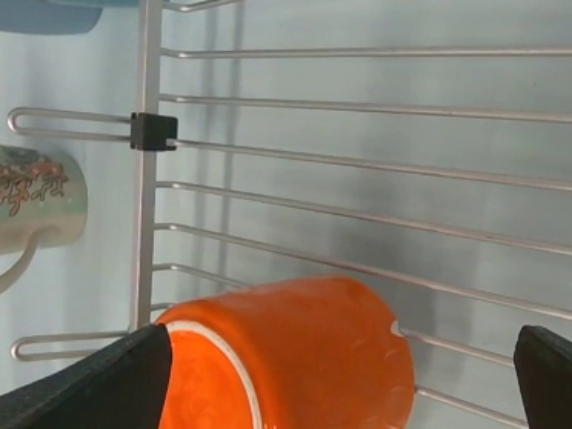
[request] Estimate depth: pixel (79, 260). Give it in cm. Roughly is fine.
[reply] ~50 cm
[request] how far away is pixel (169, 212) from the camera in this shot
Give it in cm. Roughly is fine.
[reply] ~42 cm
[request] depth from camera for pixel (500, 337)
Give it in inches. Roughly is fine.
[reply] ~11 in
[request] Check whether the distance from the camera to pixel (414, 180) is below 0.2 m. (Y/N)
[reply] N
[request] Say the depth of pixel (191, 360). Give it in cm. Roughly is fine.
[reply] ~22 cm
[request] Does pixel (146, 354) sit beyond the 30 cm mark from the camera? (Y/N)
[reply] N
